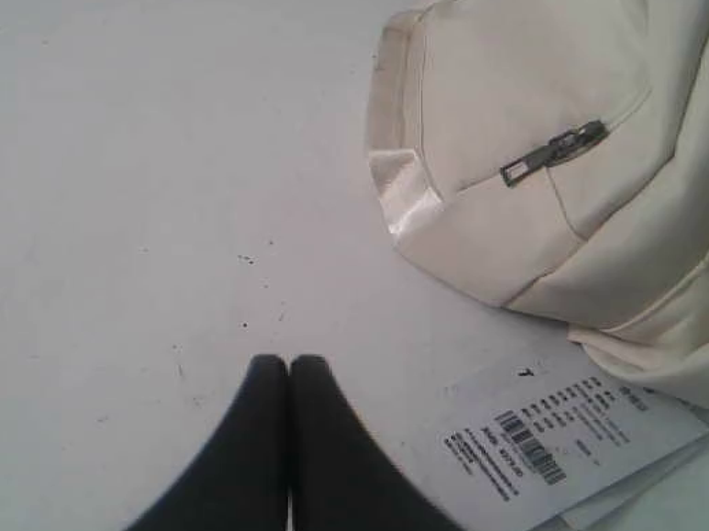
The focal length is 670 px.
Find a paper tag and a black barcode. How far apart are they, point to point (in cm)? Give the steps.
Paper tag: pixel (535, 437), depth ≈ 25.2 cm
Black barcode: pixel (510, 423), depth ≈ 25.6 cm
Offset across the image ≈ 0.8 cm
Depth offset = 25.6 − 25.2 = 0.4 cm
Straight-line distance = √(offset across the image² + depth offset²) = √(0.8² + 0.4²) = 0.9 cm
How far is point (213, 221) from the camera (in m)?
0.343
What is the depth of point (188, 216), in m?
0.346
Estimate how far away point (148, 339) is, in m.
0.286
